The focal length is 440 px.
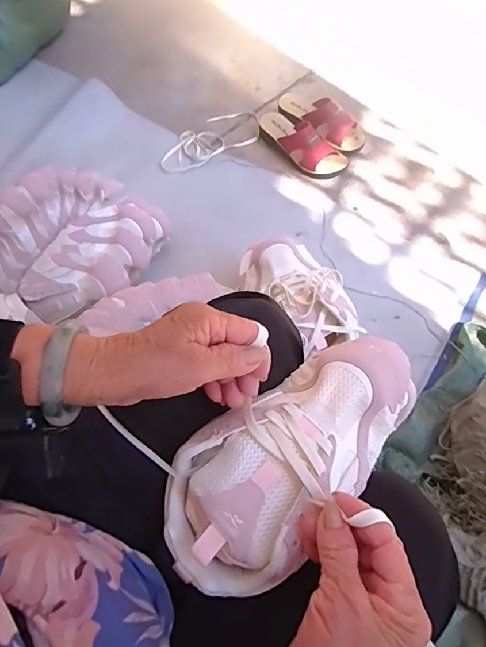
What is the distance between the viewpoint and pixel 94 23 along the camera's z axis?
1199mm

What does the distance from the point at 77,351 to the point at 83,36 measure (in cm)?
127.6

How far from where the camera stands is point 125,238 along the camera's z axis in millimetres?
774

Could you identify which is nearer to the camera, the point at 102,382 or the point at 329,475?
the point at 102,382

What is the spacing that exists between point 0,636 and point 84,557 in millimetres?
83

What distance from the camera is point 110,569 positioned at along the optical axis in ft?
1.043

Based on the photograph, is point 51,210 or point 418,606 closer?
point 418,606

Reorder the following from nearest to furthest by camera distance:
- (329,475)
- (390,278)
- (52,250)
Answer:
(329,475)
(52,250)
(390,278)

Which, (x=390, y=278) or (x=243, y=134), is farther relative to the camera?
(x=243, y=134)

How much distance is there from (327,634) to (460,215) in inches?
34.73

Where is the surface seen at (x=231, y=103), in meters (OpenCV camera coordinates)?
(-0.028, -0.538, 1.040)

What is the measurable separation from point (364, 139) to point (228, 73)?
39.1 centimetres

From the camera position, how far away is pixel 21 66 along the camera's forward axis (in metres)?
1.108

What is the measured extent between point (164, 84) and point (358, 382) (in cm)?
104.0

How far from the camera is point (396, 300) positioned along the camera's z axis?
0.845m

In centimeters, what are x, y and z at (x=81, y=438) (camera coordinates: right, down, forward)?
(-12.8, 9.0, 35.4)

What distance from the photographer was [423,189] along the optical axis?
37.26 inches

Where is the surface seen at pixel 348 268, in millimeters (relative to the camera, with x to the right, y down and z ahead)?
(210, -111, 874)

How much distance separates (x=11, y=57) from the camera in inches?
42.40

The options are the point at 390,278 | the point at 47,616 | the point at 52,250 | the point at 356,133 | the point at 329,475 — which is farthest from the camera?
the point at 356,133

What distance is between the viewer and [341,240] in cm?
89.9

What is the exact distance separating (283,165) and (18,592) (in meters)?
0.899

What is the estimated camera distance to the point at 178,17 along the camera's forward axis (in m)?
1.140
